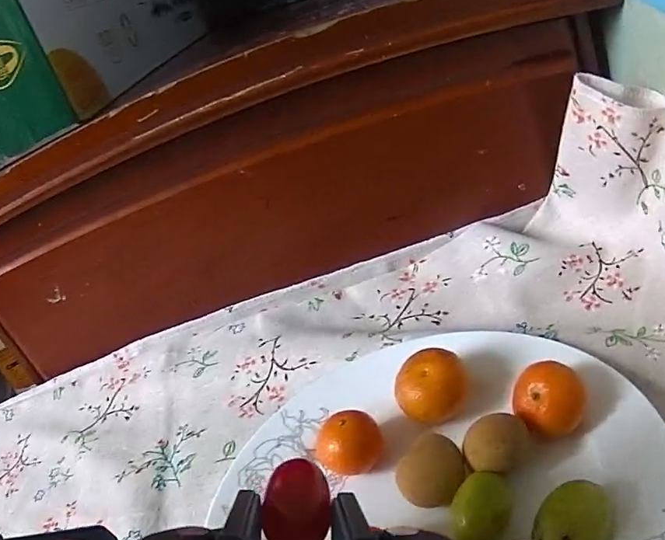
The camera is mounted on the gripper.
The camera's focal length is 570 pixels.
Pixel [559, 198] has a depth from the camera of 347 millimeters.
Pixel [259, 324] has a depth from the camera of 364 millimeters.
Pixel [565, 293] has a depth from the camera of 309 millimeters.
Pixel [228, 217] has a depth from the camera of 352 millimeters.
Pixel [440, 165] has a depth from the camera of 344 millimeters.
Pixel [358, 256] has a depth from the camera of 375 millimeters.
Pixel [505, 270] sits 330 millimeters from the camera.
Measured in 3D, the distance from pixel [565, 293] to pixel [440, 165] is 105 millimeters.
